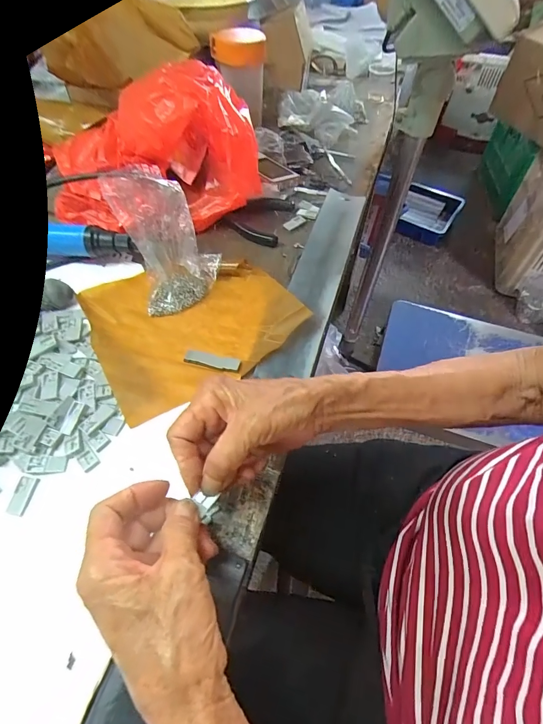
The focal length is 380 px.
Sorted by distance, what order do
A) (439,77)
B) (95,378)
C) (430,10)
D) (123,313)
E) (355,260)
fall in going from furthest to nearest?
(355,260) → (439,77) → (430,10) → (123,313) → (95,378)

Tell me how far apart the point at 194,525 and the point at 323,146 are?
63.8 centimetres

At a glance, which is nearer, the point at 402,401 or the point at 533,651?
the point at 533,651

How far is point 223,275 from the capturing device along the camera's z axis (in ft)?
1.41

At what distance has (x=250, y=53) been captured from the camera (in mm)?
616

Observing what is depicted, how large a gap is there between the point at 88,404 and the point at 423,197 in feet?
6.47

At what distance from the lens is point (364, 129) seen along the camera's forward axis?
0.70 meters

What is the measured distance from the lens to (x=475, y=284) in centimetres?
152.7

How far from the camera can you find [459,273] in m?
1.55

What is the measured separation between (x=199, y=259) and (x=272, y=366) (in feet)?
0.52

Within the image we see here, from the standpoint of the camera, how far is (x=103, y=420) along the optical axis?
1.038ft

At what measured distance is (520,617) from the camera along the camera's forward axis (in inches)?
7.67

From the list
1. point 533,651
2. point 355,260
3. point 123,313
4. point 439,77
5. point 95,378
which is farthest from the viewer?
point 355,260

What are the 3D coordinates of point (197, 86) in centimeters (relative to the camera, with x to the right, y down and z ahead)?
(-8.7, -32.4, 44.7)

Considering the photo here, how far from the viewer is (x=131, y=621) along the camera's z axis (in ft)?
0.56

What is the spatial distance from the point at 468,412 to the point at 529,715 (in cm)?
18.6

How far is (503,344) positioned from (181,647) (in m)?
1.22

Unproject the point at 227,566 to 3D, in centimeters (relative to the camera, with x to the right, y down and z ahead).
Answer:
(-2.9, 13.6, 25.2)

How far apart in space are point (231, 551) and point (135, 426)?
0.412 ft

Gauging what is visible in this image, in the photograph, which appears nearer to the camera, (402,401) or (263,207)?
(402,401)

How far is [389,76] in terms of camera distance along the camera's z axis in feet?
2.70

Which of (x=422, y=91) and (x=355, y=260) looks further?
(x=355, y=260)

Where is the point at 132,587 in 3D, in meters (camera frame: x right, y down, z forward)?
(-0.065, 0.106, 0.178)
